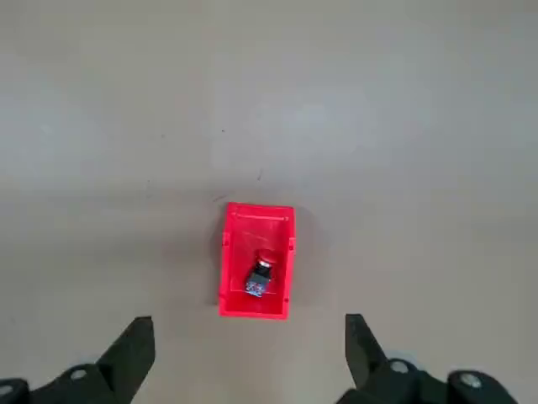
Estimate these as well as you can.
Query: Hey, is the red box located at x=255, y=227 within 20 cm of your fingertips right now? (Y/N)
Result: N
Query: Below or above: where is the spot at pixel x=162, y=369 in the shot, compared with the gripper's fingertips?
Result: below
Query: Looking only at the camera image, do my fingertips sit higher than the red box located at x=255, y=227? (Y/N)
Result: N
